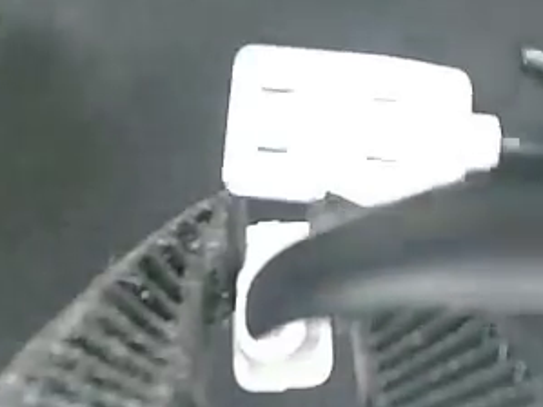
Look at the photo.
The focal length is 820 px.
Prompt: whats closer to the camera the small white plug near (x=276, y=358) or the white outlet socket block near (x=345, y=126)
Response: The small white plug.

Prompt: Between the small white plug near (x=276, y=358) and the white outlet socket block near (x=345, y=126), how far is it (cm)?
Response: 6.6 cm.

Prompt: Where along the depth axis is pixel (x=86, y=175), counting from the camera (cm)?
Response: 19.1 cm.

